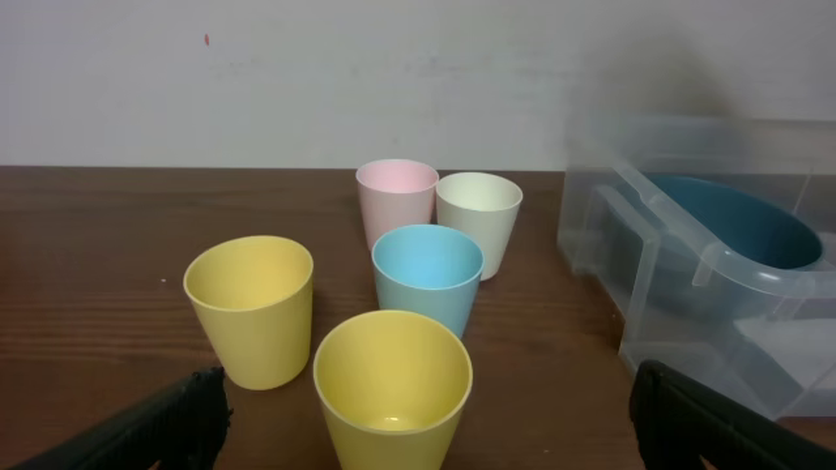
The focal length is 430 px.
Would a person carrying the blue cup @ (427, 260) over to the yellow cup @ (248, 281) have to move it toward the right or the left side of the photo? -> left
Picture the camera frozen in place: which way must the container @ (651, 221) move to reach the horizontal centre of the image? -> left
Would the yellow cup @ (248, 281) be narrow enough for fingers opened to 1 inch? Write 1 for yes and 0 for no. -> 0
